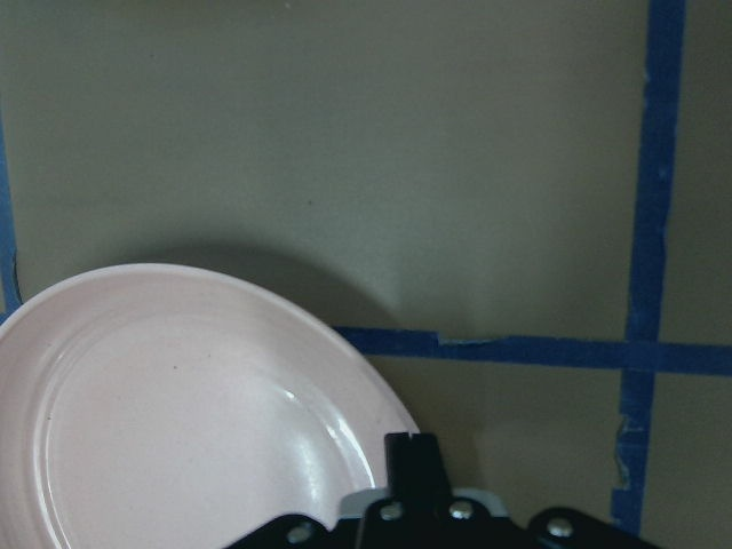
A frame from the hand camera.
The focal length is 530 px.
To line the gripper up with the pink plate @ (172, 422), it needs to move 8.9 centimeters left.
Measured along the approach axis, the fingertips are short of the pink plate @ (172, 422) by 4.5 centimeters.
